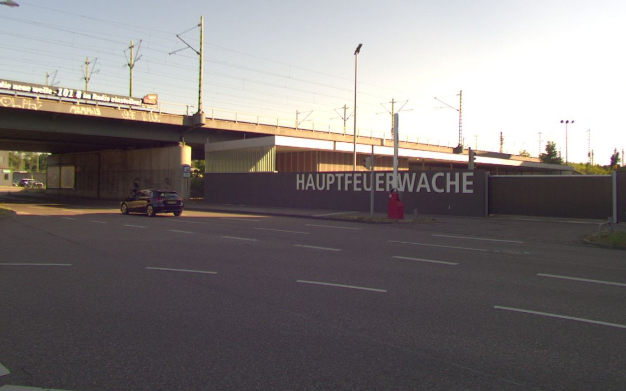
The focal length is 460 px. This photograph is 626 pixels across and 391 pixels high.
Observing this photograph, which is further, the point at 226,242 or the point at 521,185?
the point at 521,185

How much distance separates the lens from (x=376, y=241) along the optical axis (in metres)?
14.4

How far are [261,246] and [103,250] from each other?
12.5 ft

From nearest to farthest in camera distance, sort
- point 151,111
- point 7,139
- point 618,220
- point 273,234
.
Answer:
point 273,234 < point 618,220 < point 151,111 < point 7,139

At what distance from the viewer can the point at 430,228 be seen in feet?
63.2

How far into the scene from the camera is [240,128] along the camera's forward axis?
41802mm

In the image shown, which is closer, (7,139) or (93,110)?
(93,110)

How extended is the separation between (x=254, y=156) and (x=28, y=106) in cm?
1541

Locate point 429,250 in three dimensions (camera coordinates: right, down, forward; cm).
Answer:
(303, 138, 1223)

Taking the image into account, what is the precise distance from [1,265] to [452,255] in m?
9.47

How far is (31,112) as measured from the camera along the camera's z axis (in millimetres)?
32218

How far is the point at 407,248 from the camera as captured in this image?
1258 cm

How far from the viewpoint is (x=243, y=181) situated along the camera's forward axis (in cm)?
3470

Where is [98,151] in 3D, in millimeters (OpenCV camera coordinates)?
(-22951, -4558, 48938)

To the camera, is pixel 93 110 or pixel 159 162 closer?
pixel 93 110

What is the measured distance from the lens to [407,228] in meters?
19.9

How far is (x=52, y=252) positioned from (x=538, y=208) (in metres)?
20.3

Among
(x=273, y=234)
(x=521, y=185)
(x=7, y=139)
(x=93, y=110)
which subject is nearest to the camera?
(x=273, y=234)

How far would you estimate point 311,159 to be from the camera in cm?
3845

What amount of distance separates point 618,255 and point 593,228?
7448 mm

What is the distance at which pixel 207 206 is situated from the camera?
120 feet

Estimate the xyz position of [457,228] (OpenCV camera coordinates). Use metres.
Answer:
(5.89, 1.30, 19.07)

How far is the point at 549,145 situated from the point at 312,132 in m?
51.5
